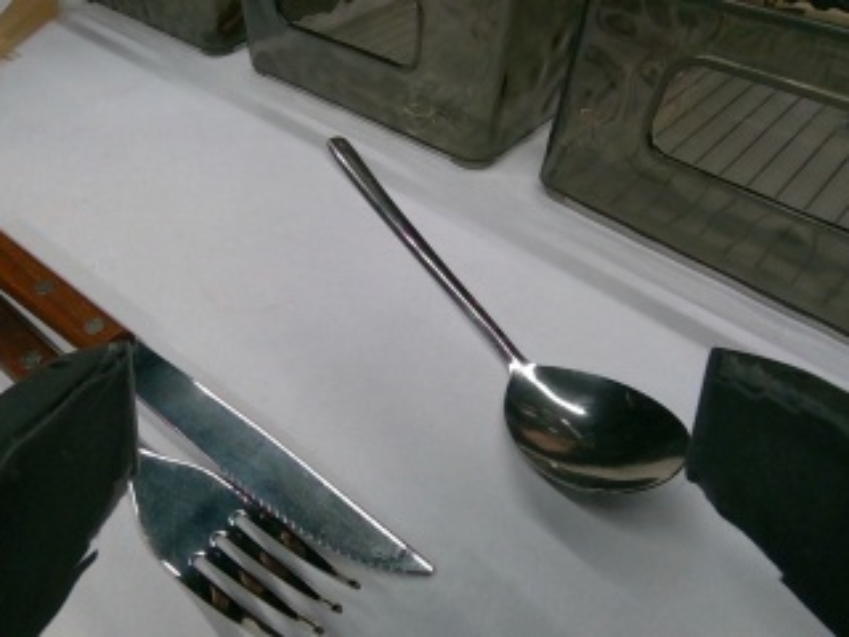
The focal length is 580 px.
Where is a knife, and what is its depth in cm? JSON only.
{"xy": [261, 465], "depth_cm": 14.8}
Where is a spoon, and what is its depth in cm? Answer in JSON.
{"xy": [600, 439], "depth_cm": 13.9}
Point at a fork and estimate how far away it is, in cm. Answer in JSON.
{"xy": [202, 521], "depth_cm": 13.8}
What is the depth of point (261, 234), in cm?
21.2
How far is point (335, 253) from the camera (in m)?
0.203
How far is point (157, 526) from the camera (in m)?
0.138
